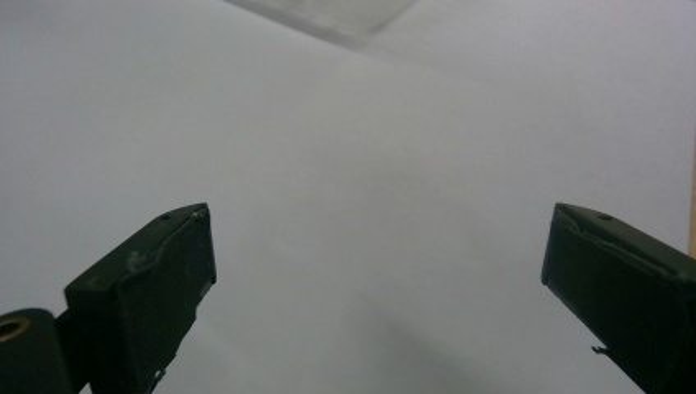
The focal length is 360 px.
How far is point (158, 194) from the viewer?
183mm

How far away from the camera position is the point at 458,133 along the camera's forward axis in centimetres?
21.2

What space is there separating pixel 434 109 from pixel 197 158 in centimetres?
14.4

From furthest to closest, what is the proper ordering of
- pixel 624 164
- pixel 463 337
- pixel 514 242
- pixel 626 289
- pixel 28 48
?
pixel 28 48 → pixel 624 164 → pixel 514 242 → pixel 463 337 → pixel 626 289

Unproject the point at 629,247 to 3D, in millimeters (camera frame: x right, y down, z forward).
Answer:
(55, 10, 69)

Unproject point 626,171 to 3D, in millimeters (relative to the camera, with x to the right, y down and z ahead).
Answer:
(157, -14, 199)

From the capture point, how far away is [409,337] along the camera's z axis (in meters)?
0.15

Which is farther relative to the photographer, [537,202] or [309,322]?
[537,202]

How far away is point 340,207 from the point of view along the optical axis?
0.18m

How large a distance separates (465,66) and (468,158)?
8.8cm

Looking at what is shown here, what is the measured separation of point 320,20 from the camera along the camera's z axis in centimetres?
28.1

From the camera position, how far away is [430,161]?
0.20 m

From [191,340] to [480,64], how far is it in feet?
0.80

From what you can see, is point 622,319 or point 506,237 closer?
point 622,319

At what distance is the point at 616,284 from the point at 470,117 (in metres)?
0.17

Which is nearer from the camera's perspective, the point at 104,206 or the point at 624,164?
the point at 104,206

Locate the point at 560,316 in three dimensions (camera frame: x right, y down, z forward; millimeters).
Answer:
(92, 52, 153)

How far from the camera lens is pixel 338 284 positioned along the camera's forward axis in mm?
158

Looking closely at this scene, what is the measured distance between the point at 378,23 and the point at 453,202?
172mm

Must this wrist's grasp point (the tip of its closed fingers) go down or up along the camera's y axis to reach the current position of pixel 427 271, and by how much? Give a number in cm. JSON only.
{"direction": "down", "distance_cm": 2.8}

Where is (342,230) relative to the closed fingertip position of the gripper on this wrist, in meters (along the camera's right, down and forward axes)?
(-0.011, 0.010, 0.060)

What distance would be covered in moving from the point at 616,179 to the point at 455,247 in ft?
0.35

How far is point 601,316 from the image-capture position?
0.07 m

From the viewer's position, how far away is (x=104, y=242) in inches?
6.57

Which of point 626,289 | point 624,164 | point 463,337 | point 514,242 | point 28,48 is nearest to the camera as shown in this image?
point 626,289

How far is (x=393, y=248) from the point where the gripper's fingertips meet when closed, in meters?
0.06

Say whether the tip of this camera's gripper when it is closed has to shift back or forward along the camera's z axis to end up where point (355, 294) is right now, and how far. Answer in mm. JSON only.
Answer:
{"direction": "forward", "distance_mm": 43}
